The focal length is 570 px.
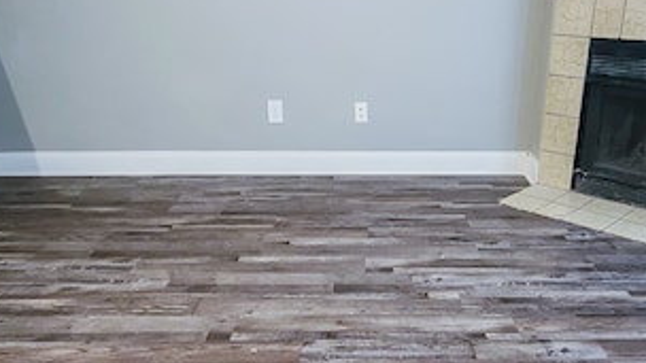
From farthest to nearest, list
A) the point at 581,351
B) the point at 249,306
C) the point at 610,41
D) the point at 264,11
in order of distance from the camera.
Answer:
the point at 264,11
the point at 610,41
the point at 249,306
the point at 581,351

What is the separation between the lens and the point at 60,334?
1.85 meters

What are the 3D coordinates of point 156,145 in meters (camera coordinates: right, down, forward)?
(-0.93, -0.21, 3.38)

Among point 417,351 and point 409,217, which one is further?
point 409,217

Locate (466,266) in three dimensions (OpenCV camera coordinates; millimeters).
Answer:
(565, 331, 2180)

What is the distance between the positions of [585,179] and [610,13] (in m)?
0.82

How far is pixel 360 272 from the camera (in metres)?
2.16

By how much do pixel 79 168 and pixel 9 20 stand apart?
85cm

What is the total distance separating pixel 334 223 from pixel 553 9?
62.8 inches

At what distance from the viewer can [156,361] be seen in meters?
1.69

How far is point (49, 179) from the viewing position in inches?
133

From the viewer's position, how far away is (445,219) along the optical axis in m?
2.65

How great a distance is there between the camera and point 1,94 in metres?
3.32

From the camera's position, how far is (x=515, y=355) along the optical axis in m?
1.62

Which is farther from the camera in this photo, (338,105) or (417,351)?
(338,105)

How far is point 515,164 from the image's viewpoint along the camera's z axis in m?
3.23

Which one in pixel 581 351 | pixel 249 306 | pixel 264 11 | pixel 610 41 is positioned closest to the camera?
pixel 581 351

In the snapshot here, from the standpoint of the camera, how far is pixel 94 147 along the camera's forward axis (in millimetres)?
3393

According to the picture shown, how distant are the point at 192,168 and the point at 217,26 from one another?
82 cm

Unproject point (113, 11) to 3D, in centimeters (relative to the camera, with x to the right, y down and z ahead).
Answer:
(-109, -90, 316)

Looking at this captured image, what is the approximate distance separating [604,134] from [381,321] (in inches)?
67.2

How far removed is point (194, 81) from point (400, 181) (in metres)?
1.27

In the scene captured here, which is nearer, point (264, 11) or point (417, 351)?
point (417, 351)
